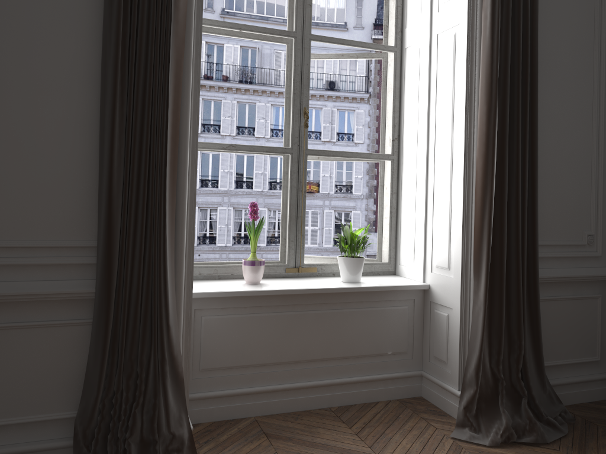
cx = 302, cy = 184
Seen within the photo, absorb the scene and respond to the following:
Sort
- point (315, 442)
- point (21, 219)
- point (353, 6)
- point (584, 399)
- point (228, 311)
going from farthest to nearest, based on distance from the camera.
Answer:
1. point (353, 6)
2. point (584, 399)
3. point (228, 311)
4. point (315, 442)
5. point (21, 219)

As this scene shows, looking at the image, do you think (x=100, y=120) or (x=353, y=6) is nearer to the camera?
(x=100, y=120)

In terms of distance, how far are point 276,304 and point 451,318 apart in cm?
101

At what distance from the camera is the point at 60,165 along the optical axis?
2.21m

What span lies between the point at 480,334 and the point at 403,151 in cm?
129

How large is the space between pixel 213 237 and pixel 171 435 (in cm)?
390

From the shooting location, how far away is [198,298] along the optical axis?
275cm

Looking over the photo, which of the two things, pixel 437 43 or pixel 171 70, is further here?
pixel 437 43

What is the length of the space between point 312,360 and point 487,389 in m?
0.95

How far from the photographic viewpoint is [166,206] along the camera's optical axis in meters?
2.25

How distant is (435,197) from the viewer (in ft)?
10.4

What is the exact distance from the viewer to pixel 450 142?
305 cm

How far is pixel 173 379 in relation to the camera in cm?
225

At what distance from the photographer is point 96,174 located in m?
2.26

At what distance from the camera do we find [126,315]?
2.19 m

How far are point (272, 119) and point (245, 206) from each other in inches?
42.9

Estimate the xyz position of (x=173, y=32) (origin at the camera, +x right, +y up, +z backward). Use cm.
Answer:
(-56, 66, -227)

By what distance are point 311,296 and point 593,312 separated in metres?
1.78

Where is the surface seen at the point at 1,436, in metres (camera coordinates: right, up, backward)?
(-1.22, -1.02, -2.12)

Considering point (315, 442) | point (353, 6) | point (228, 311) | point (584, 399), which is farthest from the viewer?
point (353, 6)

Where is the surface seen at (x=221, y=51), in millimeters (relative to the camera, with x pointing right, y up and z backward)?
(-942, 1540, -6057)

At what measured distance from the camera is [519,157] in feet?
9.38

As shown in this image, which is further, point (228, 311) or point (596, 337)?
point (596, 337)
